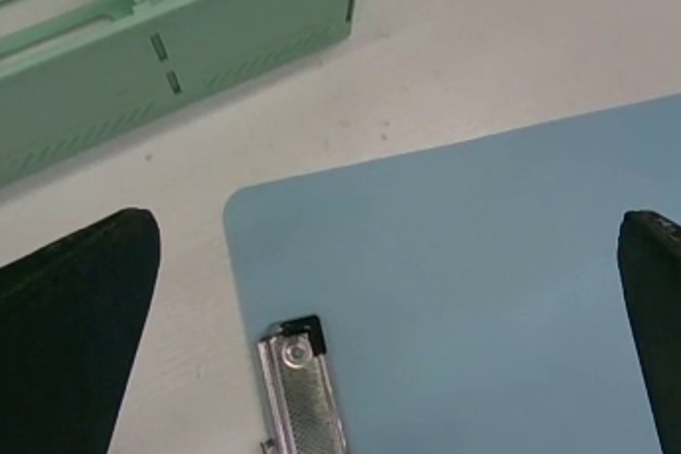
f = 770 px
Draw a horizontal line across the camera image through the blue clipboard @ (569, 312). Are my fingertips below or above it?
In the camera image, the fingertips are above the blue clipboard @ (569, 312).
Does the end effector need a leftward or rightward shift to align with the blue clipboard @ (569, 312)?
Hmm, right.
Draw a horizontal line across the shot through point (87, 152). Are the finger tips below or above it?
In the shot, the finger tips are below point (87, 152).
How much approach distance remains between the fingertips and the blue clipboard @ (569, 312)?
73 millimetres from the fingertips.
